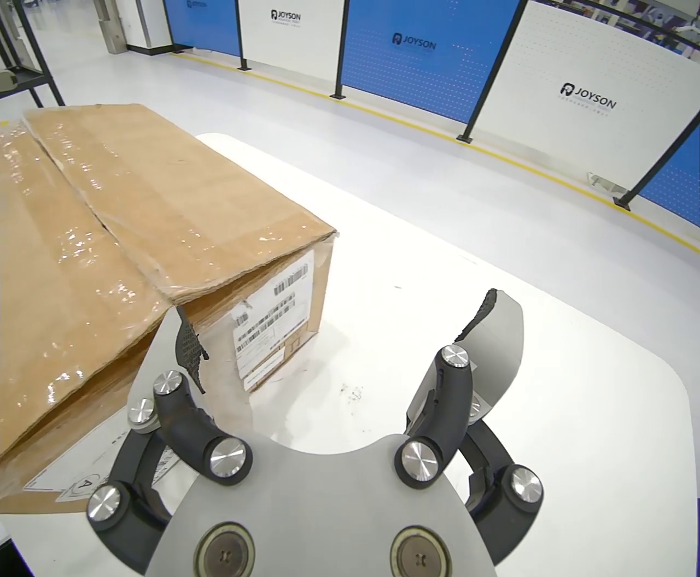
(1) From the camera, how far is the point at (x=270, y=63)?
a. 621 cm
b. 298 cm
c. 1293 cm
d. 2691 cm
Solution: b. 298 cm
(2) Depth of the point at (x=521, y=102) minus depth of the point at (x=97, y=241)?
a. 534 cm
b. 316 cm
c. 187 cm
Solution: c. 187 cm
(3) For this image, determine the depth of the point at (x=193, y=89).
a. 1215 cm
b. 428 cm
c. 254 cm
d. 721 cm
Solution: c. 254 cm
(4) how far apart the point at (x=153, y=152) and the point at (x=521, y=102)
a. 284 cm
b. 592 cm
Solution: a. 284 cm
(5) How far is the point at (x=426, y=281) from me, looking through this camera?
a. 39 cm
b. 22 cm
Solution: a. 39 cm
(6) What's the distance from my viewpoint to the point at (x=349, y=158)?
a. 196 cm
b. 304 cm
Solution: a. 196 cm
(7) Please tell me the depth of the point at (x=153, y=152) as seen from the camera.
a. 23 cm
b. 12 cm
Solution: a. 23 cm
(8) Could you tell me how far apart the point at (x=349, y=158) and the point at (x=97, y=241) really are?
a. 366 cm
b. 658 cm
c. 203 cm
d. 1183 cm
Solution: c. 203 cm
